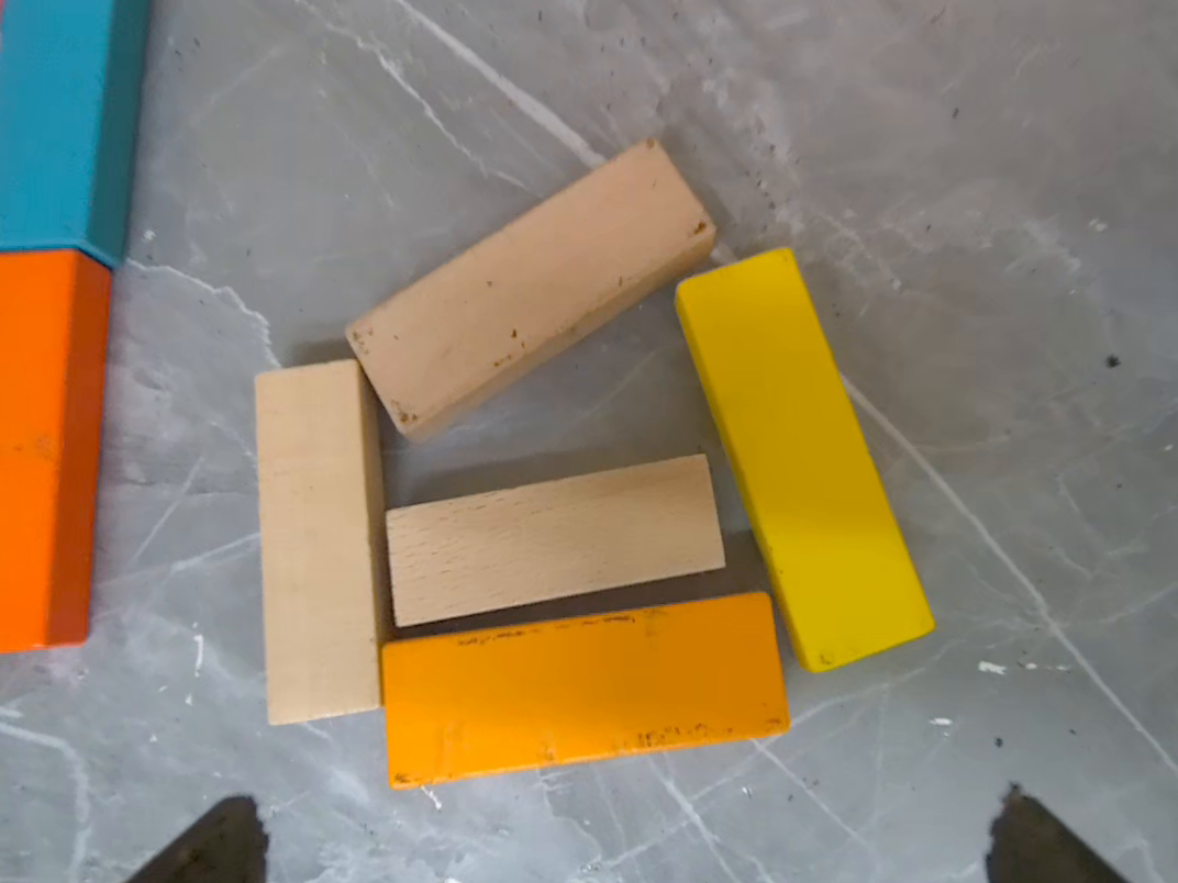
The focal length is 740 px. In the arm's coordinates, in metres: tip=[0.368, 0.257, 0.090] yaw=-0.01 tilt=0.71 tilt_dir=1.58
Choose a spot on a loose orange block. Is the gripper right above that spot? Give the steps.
Loose orange block: at (584, 691)
Going straight down, the gripper lands at: (618, 747)
Gap right in the picture ~ -0.007 m
Gap up in the picture ~ 0.011 m
Picture right, in the arm's axes = (cos(yaw), sin(yaw)) = (cos(-0.01), sin(-0.01)) = (1.000, -0.010)
Picture up, in the arm's axes = (-sin(yaw), cos(yaw)) = (0.010, 1.000)
Move = gap right * picture right + gap up * picture up = -0.007 * (1.000, -0.010) + 0.011 * (0.010, 1.000) = (-0.007, 0.011) m
New position = tip + move = (0.368, 0.257) + (-0.007, 0.011) = (0.361, 0.268) m
Length of the move = sqrt((-0.007)**2 + 0.011**2) = 0.013 m
Lined up (within 0.02 m)? 0.013 < 0.02, so yes
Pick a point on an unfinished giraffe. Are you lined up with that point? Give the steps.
Unfinished giraffe: at (63, 85)
Going straight down, the gripper lands at: (618, 747)
Gap right in the picture ~ -0.149 m
Gap up in the picture ~ 0.152 m
Picture right, in the arm's axes = (cos(yaw), sin(yaw)) = (cos(-0.01), sin(-0.01)) = (1.000, -0.010)
Picture up, in the arm's axes = (-sin(yaw), cos(yaw)) = (0.010, 1.000)
Move = gap right * picture right + gap up * picture up = -0.149 * (1.000, -0.010) + 0.152 * (0.010, 1.000) = (-0.147, 0.153) m
New position = tip + move = (0.368, 0.257) + (-0.147, 0.153) = (0.221, 0.410) m
Length of the move = sqrt((-0.147)**2 + 0.153**2) = 0.212 m
Lined up (within 0.02 m)? 0.212 >= 0.02, so no
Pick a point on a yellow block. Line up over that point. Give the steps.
Yellow block: at (801, 457)
Going straight down, the gripper lands at: (618, 747)
Gap right in the picture ~ 0.043 m
Gap up in the picture ~ 0.061 m
Picture right, in the arm's axes = (cos(yaw), sin(yaw)) = (cos(-0.01), sin(-0.01)) = (1.000, -0.010)
Picture up, in the arm's axes = (-sin(yaw), cos(yaw)) = (0.010, 1.000)
Move = gap right * picture right + gap up * picture up = 0.043 * (1.000, -0.010) + 0.061 * (0.010, 1.000) = (0.044, 0.061) m
New position = tip + move = (0.368, 0.257) + (0.044, 0.061) = (0.412, 0.318) m
Length of the move = sqrt(0.044**2 + 0.061**2) = 0.075 m
Lined up before the move (within 0.02 m)? 0.075 >= 0.02, so no
